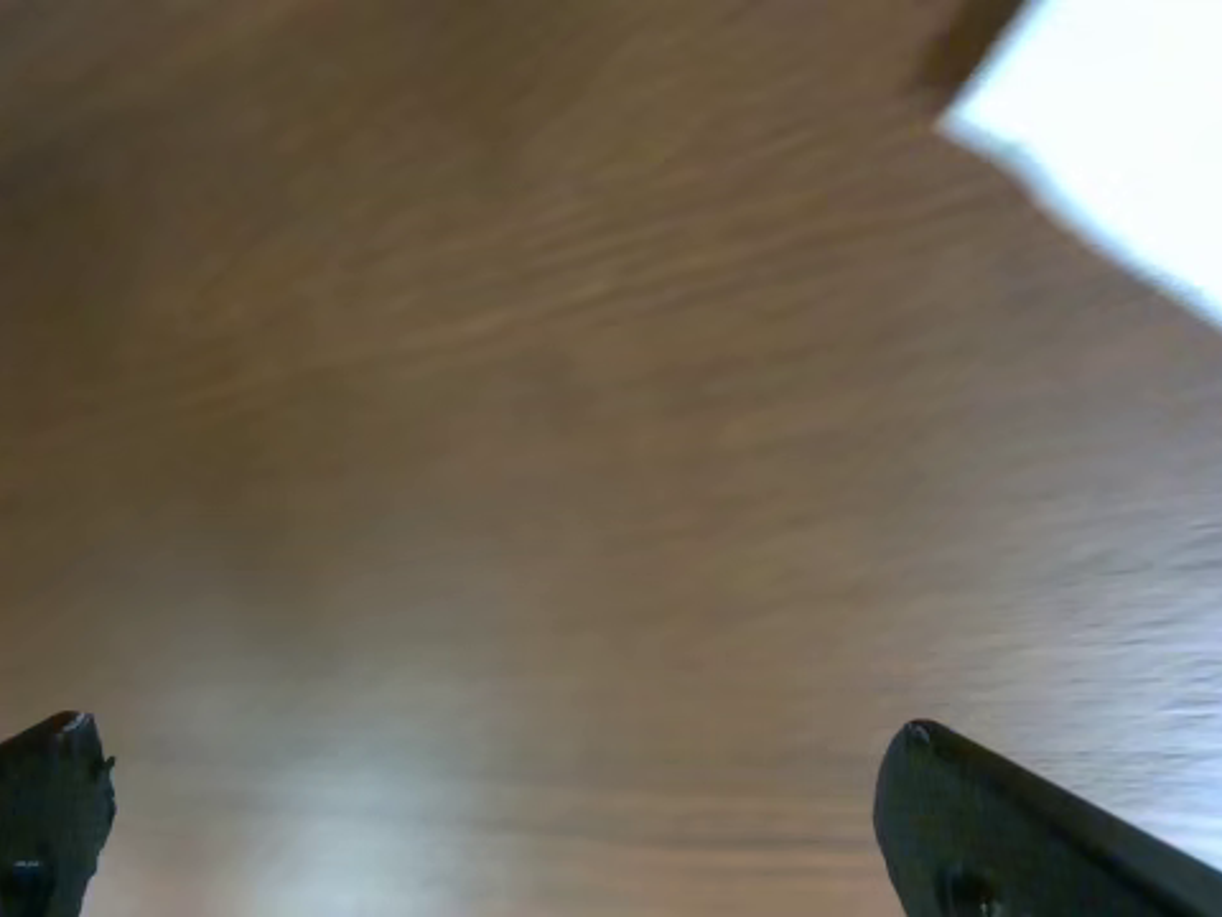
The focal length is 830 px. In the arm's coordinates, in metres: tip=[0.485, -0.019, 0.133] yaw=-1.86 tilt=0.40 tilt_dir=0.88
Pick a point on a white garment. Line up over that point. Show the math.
White garment: at (1139, 100)
Going straight down, the gripper lands at: (685, 455)
Gap right in the image ≈ 0.083 m
Gap up in the image ≈ 0.083 m
Image right, in the arm's axes = (cos(yaw), sin(yaw)) = (cos(-1.86), sin(-1.86)) = (-0.285, -0.958)
Image up, in the arm's axes = (-sin(yaw), cos(yaw)) = (0.958, -0.285)
Move = gap right · image right + gap up · image up = 0.083 · (-0.285, -0.958) + 0.083 · (0.958, -0.285) = (0.056, -0.103) m
Target = tip + move = (0.485, -0.019) + (0.056, -0.103) = (0.541, -0.122) m
Distance to move = √(0.056² + (-0.103)²) = 0.117 m
Lined up already (within 0.02 m)? 0.117 ≥ 0.02, so no
